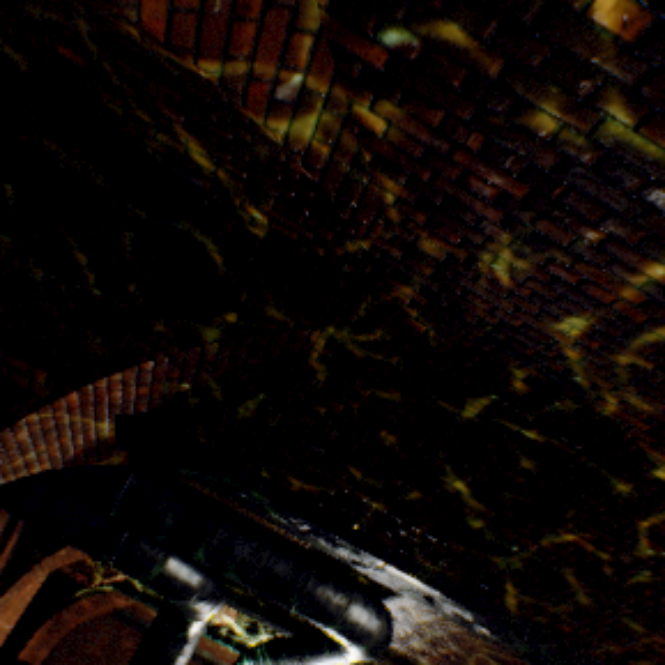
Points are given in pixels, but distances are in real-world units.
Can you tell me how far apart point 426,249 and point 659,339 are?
3.35 feet

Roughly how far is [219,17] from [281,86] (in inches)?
13.5

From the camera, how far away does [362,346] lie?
4108 millimetres

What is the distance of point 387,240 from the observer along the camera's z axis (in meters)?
3.30

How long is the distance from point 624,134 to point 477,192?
2.18 ft

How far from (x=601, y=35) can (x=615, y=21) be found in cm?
6

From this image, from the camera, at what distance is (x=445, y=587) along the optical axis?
5.51 meters

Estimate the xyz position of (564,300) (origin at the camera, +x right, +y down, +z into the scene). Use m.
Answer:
(0.96, -0.12, 3.07)

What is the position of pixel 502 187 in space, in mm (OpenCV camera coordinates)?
(604, -500, 2655)

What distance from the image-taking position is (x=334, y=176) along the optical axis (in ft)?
9.93

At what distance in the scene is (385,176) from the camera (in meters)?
2.94

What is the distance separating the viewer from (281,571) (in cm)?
701

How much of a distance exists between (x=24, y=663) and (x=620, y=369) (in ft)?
57.9

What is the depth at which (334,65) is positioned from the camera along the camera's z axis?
8.33 ft

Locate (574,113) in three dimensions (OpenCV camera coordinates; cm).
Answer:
(70, -62, 219)

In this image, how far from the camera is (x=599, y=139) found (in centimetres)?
223

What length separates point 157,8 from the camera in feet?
7.52
